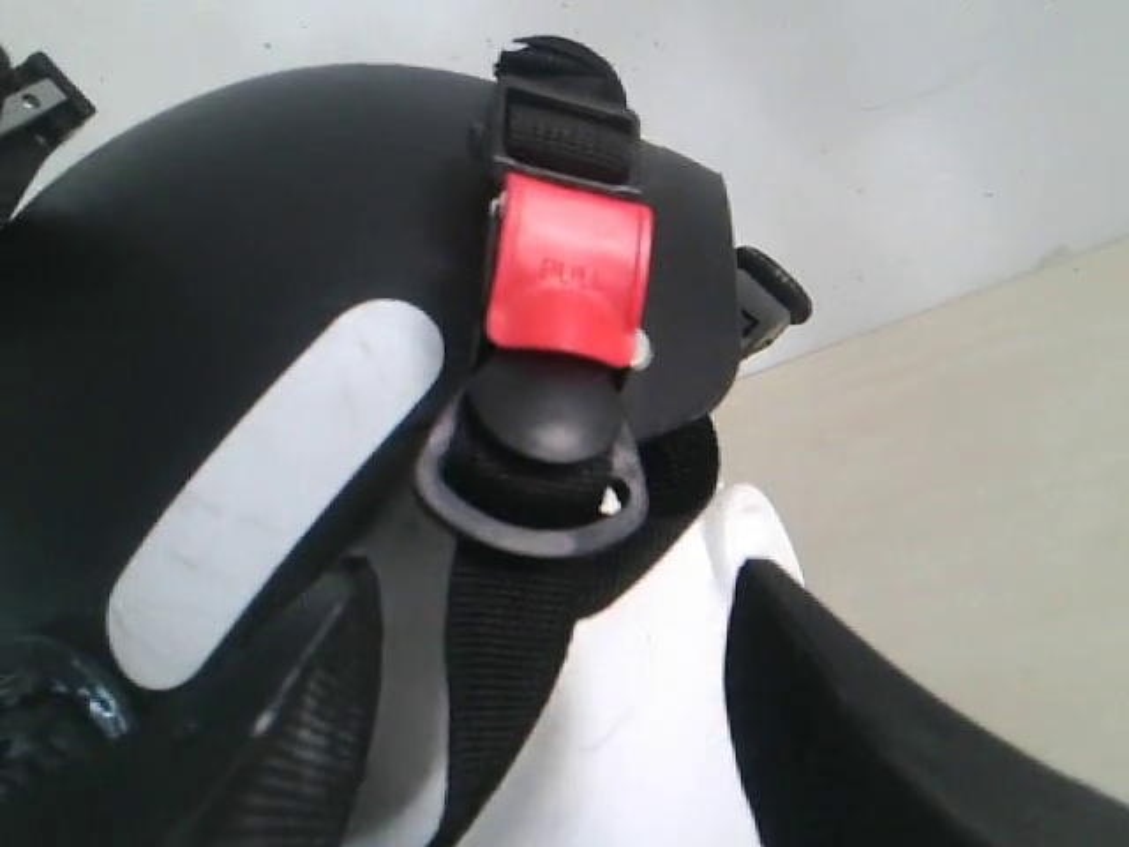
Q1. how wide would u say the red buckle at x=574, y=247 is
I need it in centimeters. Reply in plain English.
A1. Measured across, the red buckle at x=574, y=247 comes to 2.1 centimeters.

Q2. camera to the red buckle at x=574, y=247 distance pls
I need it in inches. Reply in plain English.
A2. The z-distance from the camera to the red buckle at x=574, y=247 is 4.7 inches.

